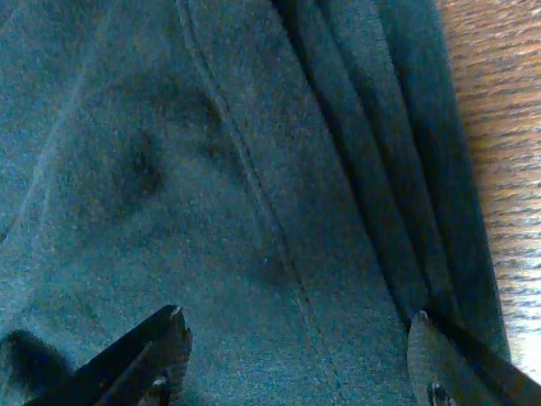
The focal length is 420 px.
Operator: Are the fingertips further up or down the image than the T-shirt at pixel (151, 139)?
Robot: In the image, the fingertips appear further down.
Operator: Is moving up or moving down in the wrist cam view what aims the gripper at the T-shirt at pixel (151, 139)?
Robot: The answer is up.
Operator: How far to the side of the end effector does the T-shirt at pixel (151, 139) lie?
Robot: 4.1 centimetres left to line up with the T-shirt at pixel (151, 139).
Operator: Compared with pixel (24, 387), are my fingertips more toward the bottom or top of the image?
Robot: The fingertips are closer to the top edge than pixel (24, 387).
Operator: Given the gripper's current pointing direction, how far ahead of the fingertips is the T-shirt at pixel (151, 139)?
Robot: 3.7 centimetres ahead.
